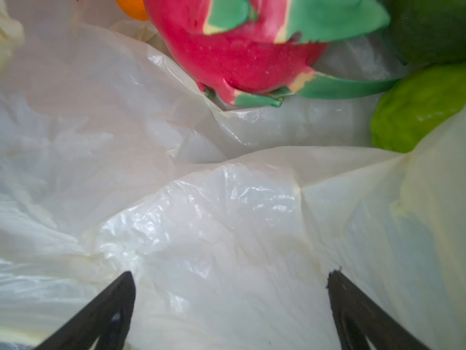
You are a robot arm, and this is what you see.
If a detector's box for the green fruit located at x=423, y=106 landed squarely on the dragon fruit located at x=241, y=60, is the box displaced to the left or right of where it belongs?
Left
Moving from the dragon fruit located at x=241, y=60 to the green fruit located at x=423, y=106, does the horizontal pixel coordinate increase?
Yes
